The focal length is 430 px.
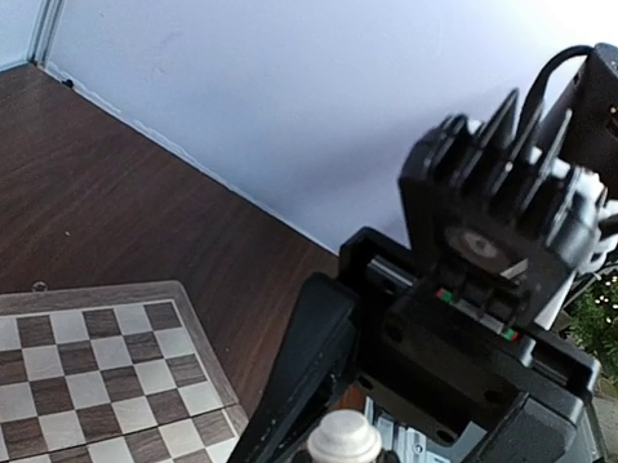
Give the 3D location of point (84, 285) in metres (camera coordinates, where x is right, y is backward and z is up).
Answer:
(-0.224, -0.393, -0.052)

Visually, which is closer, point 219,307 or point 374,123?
point 219,307

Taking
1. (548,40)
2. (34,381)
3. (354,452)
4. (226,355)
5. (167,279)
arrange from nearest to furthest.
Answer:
(354,452) < (34,381) < (226,355) < (167,279) < (548,40)

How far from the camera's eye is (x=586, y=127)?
0.453 ft

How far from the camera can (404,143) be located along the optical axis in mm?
626

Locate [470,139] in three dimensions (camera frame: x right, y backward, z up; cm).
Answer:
(2.6, -6.7, 1.5)

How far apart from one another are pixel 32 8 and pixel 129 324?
0.579m

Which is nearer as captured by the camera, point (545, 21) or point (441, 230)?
point (441, 230)

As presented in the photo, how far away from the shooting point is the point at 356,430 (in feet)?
0.283

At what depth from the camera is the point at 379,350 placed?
0.538 feet

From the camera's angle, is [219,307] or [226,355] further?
[219,307]

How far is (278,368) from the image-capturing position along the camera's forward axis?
0.420 ft

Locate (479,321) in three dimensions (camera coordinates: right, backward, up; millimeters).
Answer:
(53, -127, -28)

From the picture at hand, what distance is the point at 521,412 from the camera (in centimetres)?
10.4

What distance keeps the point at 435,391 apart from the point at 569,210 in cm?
11.5

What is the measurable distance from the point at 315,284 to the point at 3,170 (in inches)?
18.70

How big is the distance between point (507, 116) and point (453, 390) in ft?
0.367

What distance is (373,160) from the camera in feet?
2.133

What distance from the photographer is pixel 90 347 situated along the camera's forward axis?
32.6cm

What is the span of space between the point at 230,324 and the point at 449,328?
14.44 inches

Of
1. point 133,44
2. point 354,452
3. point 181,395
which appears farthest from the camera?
point 133,44

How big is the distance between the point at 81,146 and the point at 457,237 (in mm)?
577

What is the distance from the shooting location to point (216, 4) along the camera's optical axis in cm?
57.6
